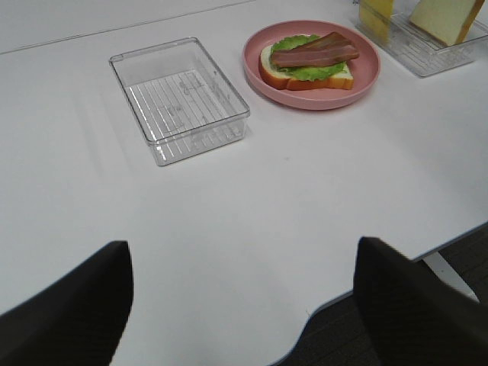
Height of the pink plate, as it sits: 2.9 centimeters.
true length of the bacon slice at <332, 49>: 12.7 centimeters.
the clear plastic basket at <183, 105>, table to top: 4.8 centimeters.
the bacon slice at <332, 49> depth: 57.1 centimeters.
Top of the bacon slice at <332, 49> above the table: 4.4 centimeters.
